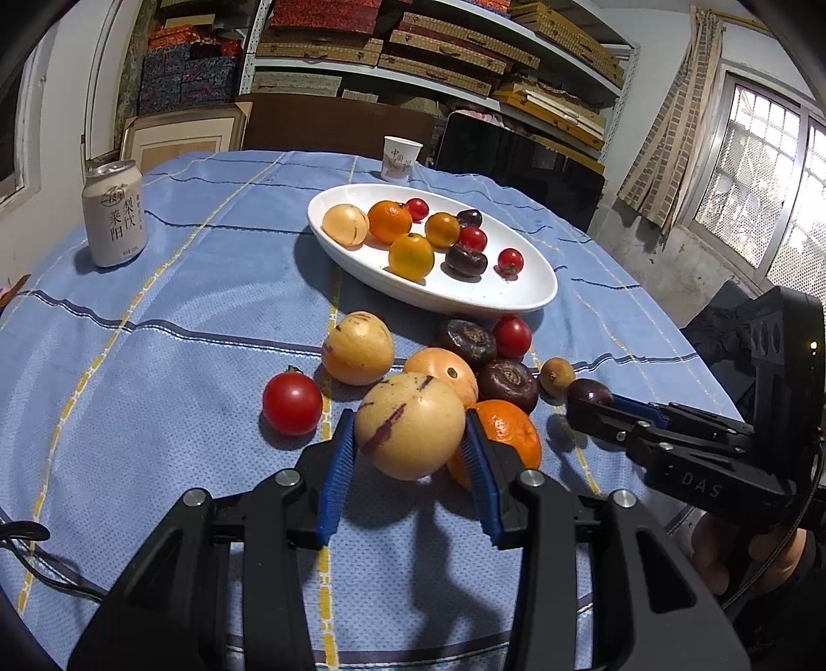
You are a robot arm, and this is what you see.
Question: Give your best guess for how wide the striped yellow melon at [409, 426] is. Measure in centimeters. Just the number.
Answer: 3.7

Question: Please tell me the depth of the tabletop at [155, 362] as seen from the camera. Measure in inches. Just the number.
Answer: 5.8

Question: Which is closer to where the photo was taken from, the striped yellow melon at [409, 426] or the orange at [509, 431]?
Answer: striped yellow melon

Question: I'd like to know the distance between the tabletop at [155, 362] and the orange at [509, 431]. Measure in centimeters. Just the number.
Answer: 20.0

